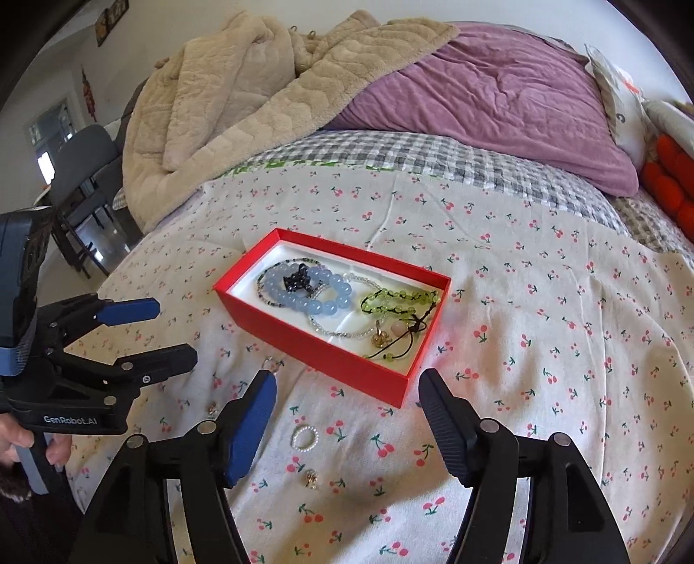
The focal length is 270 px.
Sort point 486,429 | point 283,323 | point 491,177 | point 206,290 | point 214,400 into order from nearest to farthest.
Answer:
point 486,429, point 283,323, point 214,400, point 206,290, point 491,177

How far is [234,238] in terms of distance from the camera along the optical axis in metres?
0.329

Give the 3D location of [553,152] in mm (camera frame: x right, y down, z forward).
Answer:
(425, -315, 362)

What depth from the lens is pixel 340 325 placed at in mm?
202

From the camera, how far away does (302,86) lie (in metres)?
0.492

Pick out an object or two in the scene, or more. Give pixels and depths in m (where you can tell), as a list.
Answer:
- pearl ring [304, 437]
- red box [321, 354]: 0.183 m
- cherry-print sheet [542, 347]: 0.191 m

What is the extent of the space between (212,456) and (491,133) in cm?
62.9

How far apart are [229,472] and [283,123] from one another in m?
0.645

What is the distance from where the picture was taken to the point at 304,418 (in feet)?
0.618

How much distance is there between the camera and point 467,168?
13.42 inches

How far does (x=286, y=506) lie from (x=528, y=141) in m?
0.677

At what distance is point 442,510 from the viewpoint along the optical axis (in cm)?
12.4

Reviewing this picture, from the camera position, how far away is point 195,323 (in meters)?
0.249

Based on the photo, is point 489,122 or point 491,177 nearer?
point 491,177

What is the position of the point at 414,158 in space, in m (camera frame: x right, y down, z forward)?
(0.103, -0.228, 0.362)

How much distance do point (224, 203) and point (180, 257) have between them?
14.4 cm

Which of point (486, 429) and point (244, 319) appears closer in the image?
point (486, 429)

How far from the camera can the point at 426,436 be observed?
167 mm
